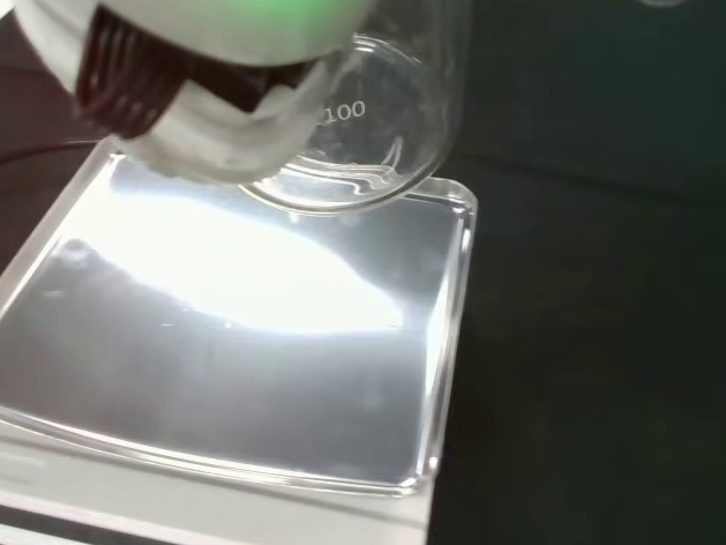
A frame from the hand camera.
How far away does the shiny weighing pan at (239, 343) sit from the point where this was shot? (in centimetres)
28.3 centimetres
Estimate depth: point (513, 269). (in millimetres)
399 millimetres
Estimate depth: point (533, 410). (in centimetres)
34.1 centimetres
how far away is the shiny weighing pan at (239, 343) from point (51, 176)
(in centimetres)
22.4 centimetres
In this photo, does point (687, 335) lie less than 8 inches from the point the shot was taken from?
no
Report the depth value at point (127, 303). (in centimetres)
29.2 centimetres
